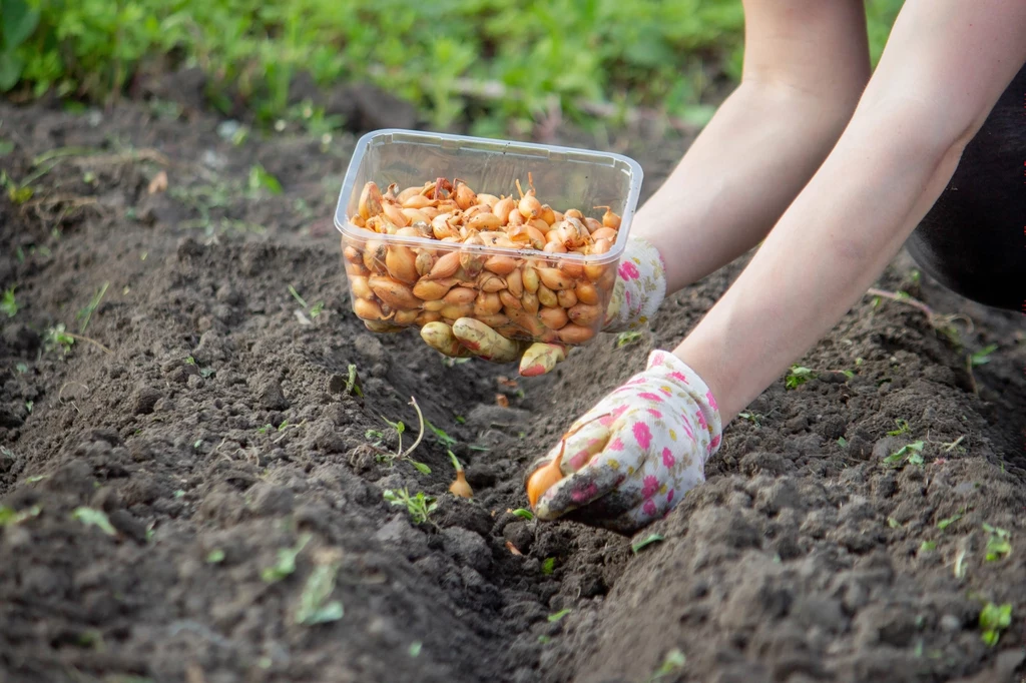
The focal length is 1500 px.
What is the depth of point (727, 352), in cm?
84.6
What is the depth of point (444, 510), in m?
0.88
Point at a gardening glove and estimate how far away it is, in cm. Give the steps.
Position in the image: (546, 356)
Edge pixels: (443, 354), (665, 280)
Size in the image = sqrt((665 - 443)^2 + (354 - 280)^2) = 234 px
Actual size: about 14.8 cm
Distance = focal length * actual size / size in the image = 1500 * 14.8 / 234 = 94.9 cm
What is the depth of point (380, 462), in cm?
88.9
